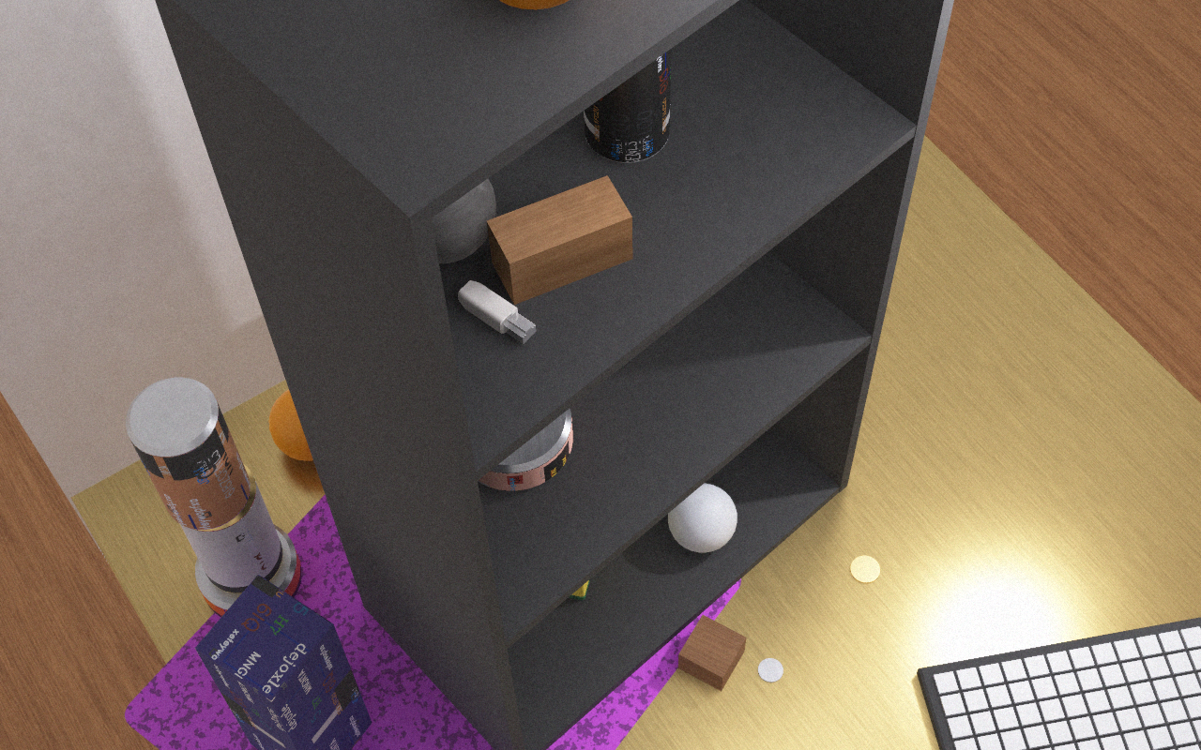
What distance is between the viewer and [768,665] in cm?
136.8

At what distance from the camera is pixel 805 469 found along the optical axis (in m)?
1.455

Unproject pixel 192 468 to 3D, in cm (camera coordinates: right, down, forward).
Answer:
(-29.2, 6.7, 119.1)

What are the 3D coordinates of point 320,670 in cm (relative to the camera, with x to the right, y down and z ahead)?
(-20.3, 21.4, 120.3)

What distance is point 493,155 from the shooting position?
727 mm

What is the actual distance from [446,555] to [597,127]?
28.3cm

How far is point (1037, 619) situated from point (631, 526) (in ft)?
1.382

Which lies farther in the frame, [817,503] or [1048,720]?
[817,503]

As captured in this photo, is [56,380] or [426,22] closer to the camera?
[426,22]

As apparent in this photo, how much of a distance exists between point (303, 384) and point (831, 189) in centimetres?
35.6

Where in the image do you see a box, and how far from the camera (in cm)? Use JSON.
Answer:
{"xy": [284, 673], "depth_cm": 116.2}

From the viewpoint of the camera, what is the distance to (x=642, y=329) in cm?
96.3

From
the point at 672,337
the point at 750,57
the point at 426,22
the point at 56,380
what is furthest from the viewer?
the point at 56,380

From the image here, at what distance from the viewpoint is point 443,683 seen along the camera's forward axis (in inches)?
52.53

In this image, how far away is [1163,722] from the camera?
4.330 ft

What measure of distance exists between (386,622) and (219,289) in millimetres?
528

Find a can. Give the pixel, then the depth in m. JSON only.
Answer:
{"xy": [189, 453], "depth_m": 1.174}

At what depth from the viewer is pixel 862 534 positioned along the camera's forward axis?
1432 mm

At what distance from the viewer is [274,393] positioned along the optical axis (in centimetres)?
152.1
